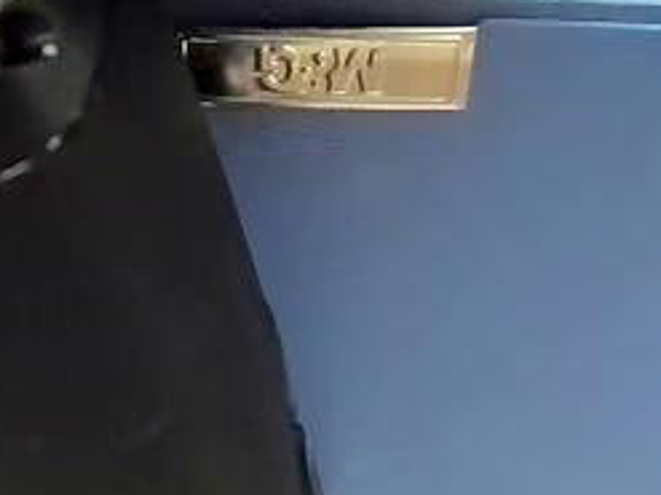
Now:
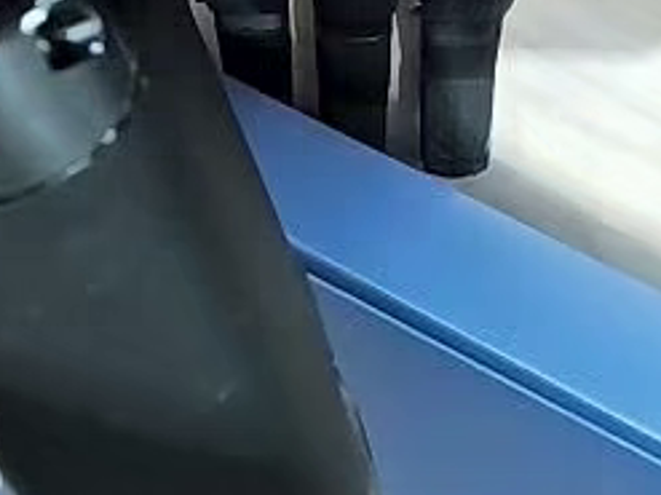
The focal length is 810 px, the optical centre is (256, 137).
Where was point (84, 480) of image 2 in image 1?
on the gripper
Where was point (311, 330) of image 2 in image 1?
on the gripper
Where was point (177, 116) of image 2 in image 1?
on the gripper
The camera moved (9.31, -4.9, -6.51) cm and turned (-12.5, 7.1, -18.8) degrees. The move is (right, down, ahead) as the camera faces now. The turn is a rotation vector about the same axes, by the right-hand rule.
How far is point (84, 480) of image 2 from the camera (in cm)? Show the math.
Same point in image 1: it moves with the camera, so can't triangulate
Depth ≈ 6.6 cm
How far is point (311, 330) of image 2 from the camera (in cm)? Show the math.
Same point in image 1: it moves with the camera, so can't triangulate
Depth ≈ 7.7 cm
